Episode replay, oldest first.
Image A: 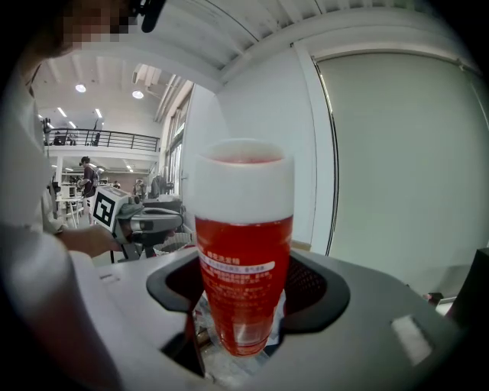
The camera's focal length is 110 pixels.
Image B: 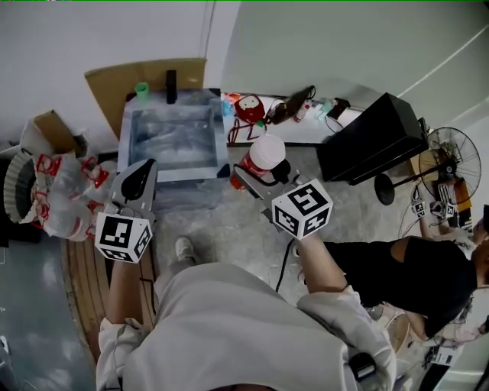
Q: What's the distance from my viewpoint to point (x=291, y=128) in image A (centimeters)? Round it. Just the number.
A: 71
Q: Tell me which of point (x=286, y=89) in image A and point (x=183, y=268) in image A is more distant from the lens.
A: point (x=286, y=89) in image A
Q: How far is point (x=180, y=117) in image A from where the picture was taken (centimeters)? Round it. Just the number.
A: 385
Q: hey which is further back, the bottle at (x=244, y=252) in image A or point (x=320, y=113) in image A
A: point (x=320, y=113) in image A
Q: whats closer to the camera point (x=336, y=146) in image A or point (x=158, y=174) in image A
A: point (x=336, y=146) in image A
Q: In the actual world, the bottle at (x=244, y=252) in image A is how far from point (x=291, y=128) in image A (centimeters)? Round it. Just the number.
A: 88
